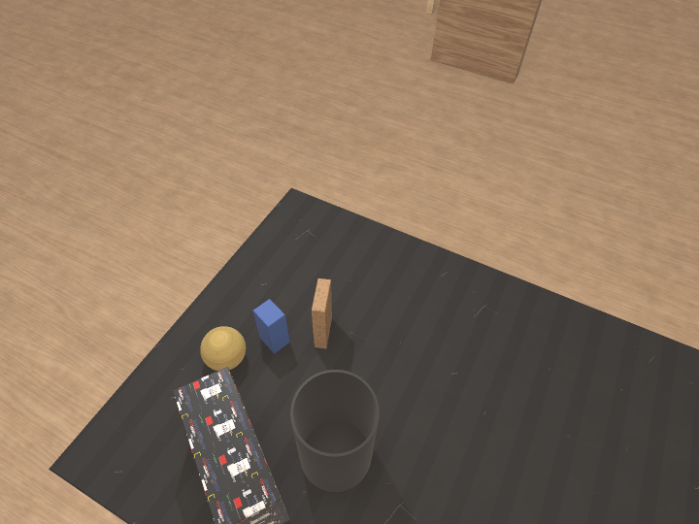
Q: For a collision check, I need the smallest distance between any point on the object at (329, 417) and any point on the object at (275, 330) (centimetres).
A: 13.1 centimetres
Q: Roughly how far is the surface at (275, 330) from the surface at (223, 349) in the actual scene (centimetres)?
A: 7.8 centimetres
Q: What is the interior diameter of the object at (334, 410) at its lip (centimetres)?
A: 9.4 centimetres
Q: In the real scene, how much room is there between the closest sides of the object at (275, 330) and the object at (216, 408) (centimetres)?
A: 8.8 centimetres
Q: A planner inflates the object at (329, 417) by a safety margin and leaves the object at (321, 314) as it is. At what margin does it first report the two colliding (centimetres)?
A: 11.2 centimetres
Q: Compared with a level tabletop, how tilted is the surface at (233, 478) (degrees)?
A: 0 degrees
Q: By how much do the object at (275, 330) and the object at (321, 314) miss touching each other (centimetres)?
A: 4.1 centimetres
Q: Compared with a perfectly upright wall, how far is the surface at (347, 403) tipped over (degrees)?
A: 0 degrees
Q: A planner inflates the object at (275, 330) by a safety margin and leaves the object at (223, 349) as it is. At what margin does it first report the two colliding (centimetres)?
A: 2.6 centimetres
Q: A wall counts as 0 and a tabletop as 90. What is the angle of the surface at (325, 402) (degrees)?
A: 0 degrees
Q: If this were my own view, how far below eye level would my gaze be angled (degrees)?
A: 53 degrees
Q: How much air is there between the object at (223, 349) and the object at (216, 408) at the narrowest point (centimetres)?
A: 4.4 centimetres
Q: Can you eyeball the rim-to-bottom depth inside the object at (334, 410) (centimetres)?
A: 16.1 centimetres
